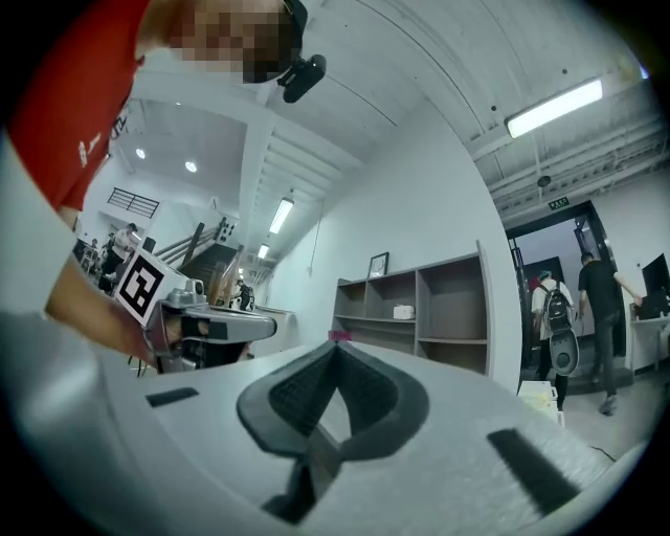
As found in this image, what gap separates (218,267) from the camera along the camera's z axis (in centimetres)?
227.4

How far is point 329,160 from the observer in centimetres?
192.0

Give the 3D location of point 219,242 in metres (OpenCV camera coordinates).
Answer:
(-4.660, -0.843, 5.341)

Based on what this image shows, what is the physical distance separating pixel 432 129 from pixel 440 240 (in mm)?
928

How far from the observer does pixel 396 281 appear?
2.542 ft

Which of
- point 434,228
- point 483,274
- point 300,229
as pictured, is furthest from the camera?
point 300,229

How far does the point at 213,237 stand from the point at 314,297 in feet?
19.181

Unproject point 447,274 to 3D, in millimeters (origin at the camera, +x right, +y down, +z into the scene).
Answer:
(463, 47, 587)

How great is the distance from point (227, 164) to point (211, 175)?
62.6cm

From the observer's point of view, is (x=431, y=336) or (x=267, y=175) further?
(x=267, y=175)

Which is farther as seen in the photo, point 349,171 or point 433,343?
point 349,171

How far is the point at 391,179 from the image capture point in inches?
45.65

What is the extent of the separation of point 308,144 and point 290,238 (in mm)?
2465

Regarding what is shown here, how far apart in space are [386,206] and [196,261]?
568.2 centimetres

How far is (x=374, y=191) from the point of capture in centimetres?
132.3

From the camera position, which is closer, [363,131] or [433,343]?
[433,343]

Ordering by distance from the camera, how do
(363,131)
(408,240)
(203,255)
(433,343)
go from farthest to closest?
(203,255)
(363,131)
(408,240)
(433,343)

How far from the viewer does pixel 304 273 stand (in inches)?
90.83

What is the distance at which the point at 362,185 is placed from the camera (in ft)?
5.072

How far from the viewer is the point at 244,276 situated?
16.633 feet

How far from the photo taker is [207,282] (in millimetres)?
3862

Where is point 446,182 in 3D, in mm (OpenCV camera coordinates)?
(598, -446, 712)

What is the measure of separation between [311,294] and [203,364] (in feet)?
5.738
